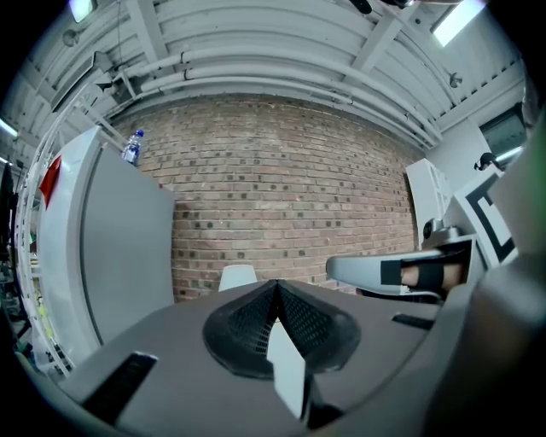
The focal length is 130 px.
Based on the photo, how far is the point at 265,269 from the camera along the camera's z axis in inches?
27.94

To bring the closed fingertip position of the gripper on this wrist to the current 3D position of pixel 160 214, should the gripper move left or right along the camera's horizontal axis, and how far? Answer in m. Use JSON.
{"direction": "left", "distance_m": 0.561}

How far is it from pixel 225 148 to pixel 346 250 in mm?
1080

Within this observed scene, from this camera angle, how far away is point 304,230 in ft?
2.562

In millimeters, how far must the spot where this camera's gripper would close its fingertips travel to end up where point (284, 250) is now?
652

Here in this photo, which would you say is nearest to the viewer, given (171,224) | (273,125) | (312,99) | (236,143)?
(171,224)

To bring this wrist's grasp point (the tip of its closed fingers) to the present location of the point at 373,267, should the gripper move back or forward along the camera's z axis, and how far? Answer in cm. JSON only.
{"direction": "back", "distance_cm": 2.5}

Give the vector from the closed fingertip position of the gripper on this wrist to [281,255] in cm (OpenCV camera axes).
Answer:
(2.9, 17.8, 62.6)

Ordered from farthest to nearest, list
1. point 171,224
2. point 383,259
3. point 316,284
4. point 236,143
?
point 236,143 → point 316,284 → point 171,224 → point 383,259

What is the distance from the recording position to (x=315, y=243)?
0.778m

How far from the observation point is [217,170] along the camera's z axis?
0.755 meters

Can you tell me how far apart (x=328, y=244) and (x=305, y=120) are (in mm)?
1010

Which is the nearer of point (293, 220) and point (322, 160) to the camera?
point (293, 220)

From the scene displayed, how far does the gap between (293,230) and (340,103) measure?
4.897 feet

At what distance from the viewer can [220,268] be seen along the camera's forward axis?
67.2 centimetres

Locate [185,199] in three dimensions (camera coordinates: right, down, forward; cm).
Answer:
(-54.9, -10.4, 69.8)

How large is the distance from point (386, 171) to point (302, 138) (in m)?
0.904

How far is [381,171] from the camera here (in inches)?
38.96

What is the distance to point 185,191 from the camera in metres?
0.705

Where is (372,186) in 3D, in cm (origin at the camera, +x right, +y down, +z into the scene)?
(83.1, -25.4, 93.3)

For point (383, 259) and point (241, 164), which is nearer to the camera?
point (383, 259)

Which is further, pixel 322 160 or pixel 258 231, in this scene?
pixel 322 160

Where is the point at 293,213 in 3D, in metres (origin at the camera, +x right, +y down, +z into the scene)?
(0.117, -0.015, 0.787)

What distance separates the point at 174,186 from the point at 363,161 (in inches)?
58.61

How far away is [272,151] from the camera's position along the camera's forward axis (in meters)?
0.833

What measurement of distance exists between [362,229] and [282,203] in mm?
629

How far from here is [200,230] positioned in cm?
68.8
